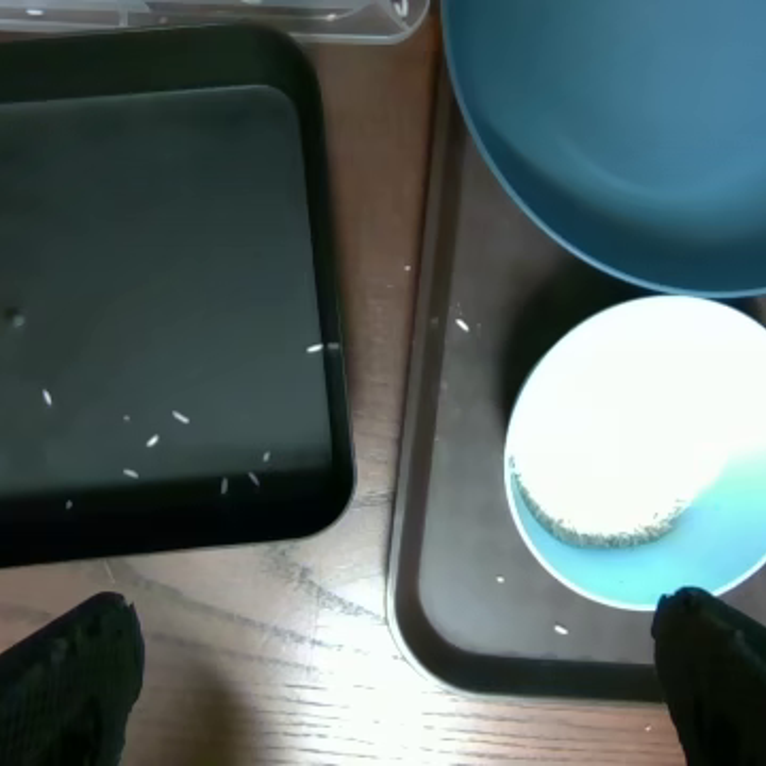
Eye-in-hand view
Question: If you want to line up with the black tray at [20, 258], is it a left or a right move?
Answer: left

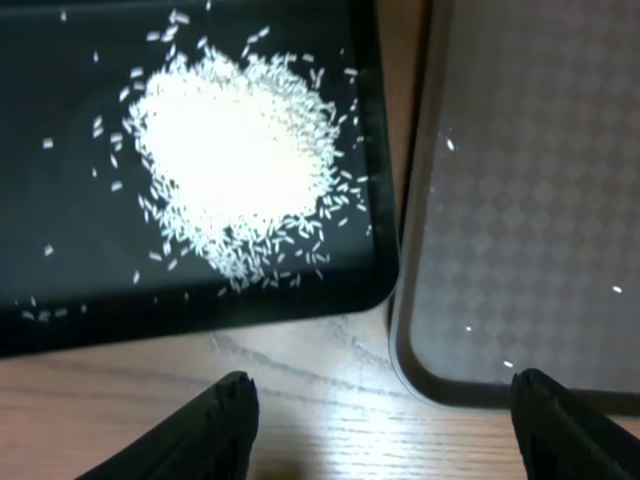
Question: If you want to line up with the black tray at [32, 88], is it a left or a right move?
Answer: left

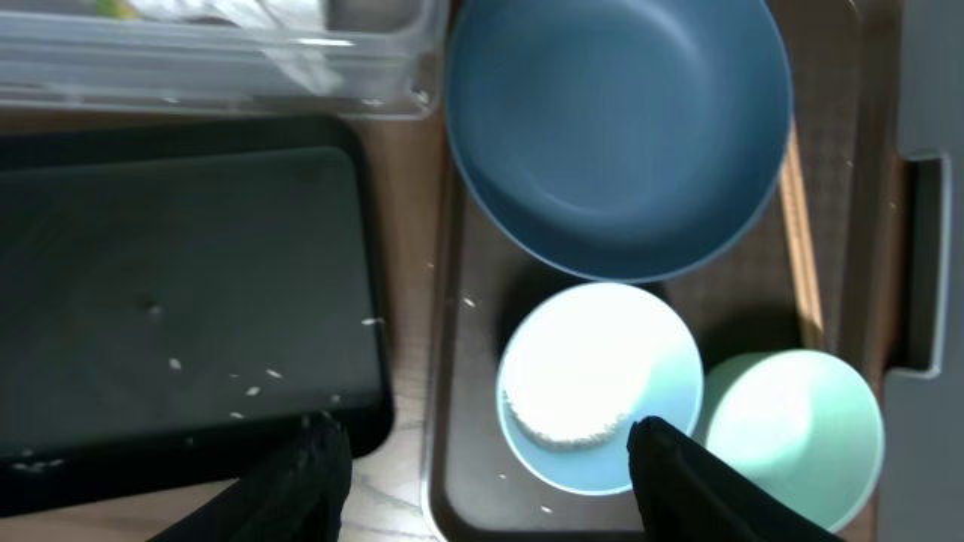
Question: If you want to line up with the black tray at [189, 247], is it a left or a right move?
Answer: left

